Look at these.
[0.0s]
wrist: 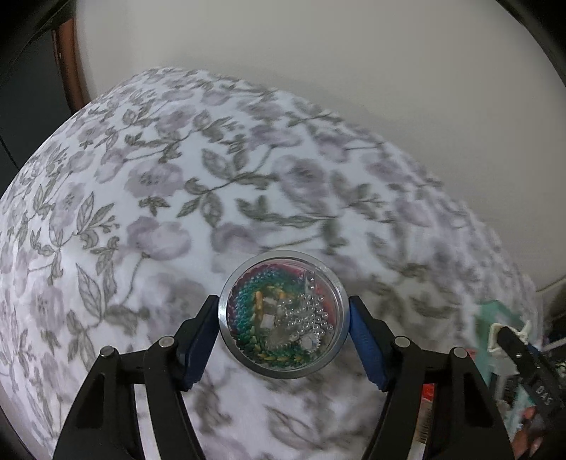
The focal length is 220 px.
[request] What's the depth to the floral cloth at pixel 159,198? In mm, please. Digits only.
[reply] 195
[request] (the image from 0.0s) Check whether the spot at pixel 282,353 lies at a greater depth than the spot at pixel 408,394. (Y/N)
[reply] Y.
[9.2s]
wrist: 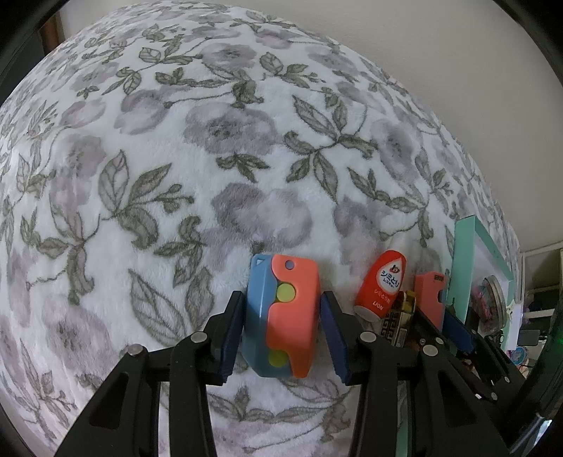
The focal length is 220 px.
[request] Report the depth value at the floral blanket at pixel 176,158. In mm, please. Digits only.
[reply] 131
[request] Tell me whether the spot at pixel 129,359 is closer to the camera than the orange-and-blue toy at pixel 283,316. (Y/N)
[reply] Y.
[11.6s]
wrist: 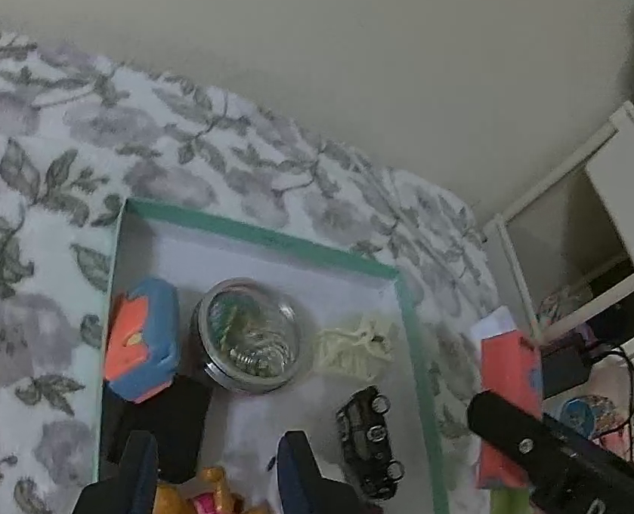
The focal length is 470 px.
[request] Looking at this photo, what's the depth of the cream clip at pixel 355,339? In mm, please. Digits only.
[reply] 301
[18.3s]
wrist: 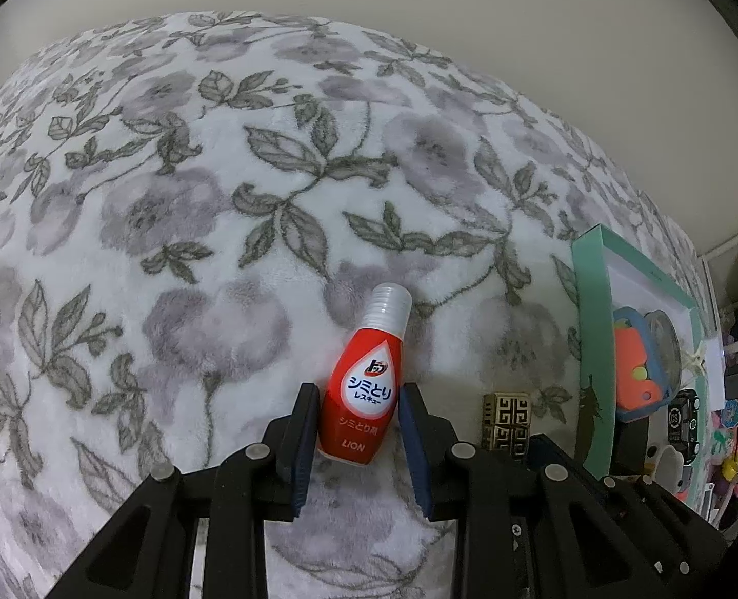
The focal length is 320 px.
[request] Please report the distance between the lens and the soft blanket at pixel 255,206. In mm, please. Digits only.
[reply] 147
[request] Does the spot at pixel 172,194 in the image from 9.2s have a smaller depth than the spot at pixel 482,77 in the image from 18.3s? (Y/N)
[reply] Y.
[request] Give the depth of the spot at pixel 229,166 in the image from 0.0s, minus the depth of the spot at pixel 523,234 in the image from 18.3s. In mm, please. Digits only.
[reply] 42
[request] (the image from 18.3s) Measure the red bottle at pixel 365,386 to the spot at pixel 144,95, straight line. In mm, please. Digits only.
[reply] 259
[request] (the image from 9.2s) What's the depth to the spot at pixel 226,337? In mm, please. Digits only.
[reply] 79
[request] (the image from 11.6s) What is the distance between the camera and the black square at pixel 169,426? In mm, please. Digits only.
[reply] 205
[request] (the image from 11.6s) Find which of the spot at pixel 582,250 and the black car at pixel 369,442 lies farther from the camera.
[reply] spot at pixel 582,250
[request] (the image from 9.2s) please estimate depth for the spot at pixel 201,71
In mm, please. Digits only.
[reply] 152
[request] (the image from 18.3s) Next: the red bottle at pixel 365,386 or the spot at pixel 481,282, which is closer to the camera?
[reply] red bottle at pixel 365,386
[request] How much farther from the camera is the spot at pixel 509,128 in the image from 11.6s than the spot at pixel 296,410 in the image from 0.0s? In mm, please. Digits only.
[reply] 419
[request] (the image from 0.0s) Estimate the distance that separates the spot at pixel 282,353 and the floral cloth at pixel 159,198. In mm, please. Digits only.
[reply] 188
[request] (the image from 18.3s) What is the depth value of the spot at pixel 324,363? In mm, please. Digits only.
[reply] 131
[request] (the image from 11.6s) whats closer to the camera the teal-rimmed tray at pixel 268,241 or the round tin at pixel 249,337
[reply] round tin
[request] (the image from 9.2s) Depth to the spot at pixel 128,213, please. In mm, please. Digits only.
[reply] 115
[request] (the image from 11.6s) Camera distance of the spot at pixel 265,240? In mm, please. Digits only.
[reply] 329
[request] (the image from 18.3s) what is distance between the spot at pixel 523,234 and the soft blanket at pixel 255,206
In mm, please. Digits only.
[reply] 163
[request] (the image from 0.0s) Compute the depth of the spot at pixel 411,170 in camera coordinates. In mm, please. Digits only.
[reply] 302
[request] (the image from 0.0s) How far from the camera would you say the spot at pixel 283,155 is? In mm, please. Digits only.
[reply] 252
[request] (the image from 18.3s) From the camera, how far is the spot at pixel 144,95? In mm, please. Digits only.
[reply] 157
